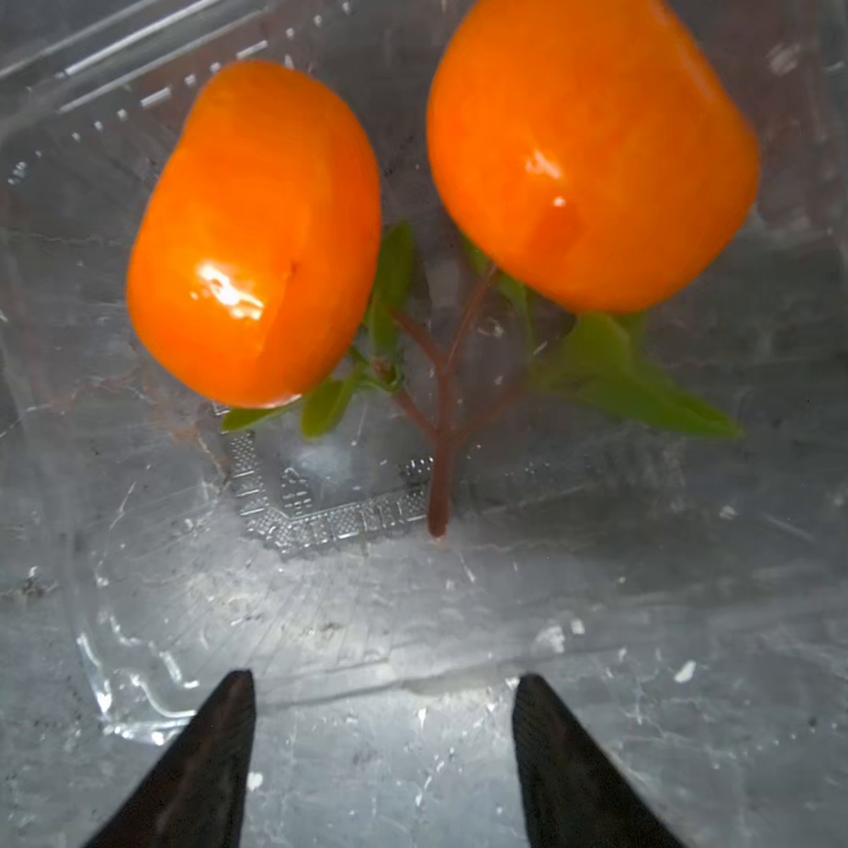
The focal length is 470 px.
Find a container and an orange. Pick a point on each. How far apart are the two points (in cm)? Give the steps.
Container: at (247, 549), depth ~ 15.7 cm
Orange: at (252, 272), depth ~ 8.5 cm
Offset across the image ~ 6.8 cm
Depth offset = 15.7 - 8.5 = 7.2 cm
Straight-line distance = sqrt(offset across the image**2 + depth offset**2) = sqrt(6.8**2 + 7.2**2) = 9.9 cm
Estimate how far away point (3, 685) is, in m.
0.177
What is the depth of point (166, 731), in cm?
16.7
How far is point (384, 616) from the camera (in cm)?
15.1
